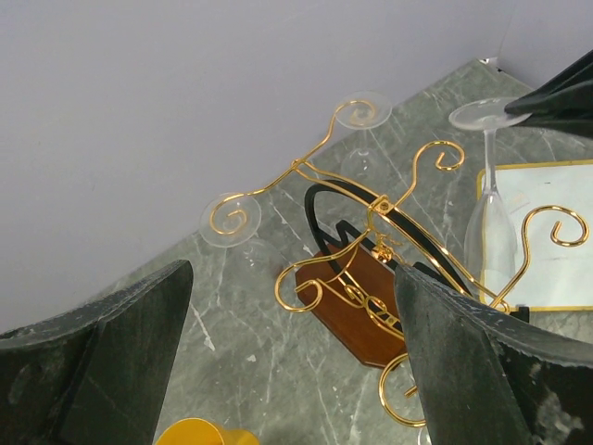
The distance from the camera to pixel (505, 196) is 51.5 centimetres.
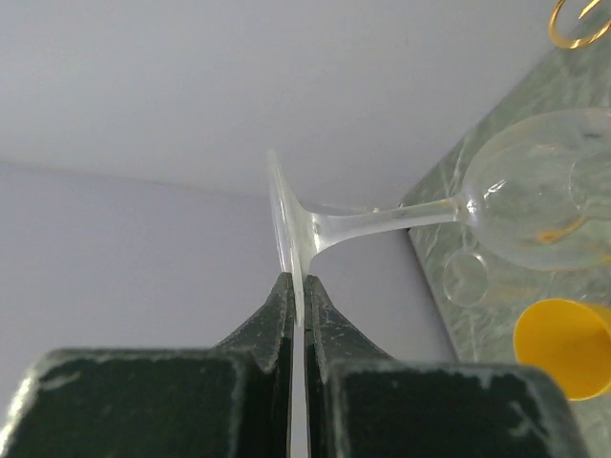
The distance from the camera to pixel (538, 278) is 49.6 centimetres.
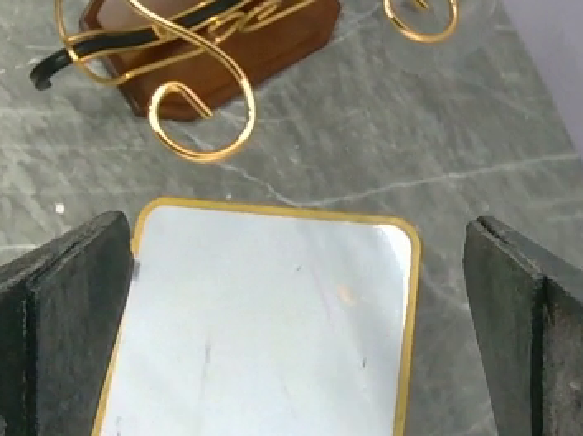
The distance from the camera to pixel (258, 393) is 44.3 centimetres.
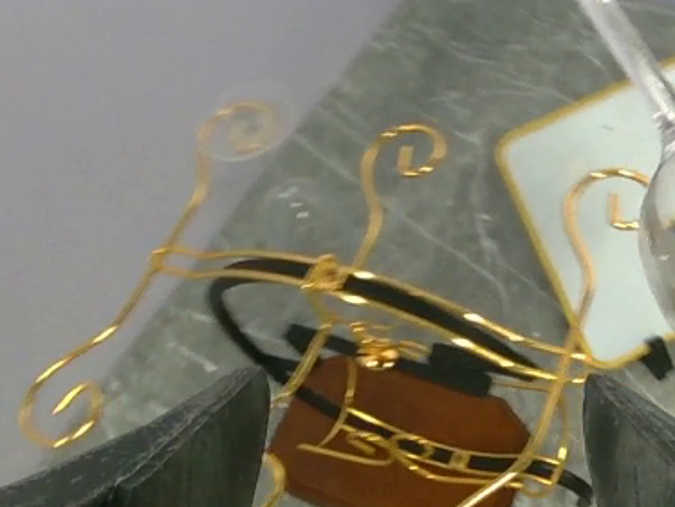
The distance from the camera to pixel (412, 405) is 60.5 centimetres.
